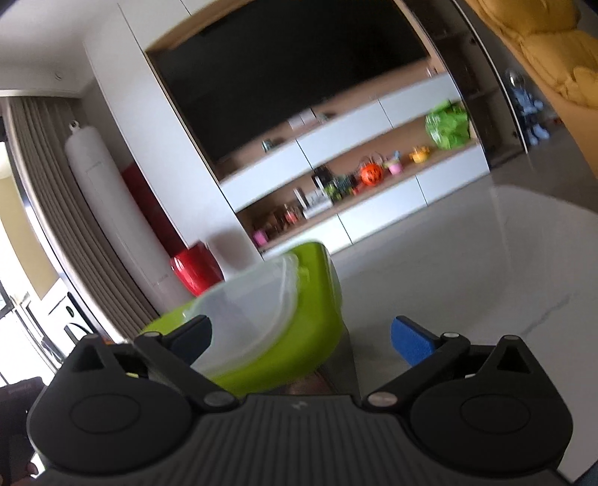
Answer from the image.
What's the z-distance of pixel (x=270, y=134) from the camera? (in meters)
About 1.627m from the camera.
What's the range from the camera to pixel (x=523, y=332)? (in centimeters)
Pixel (x=523, y=332) sits about 22.1cm away.
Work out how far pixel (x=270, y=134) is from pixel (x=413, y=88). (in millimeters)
Straight line: 937mm.
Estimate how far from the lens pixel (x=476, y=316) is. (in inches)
Its depth is about 11.2in.
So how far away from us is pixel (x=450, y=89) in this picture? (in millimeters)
It's about 1340mm away.
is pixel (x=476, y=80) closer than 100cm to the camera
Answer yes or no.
no
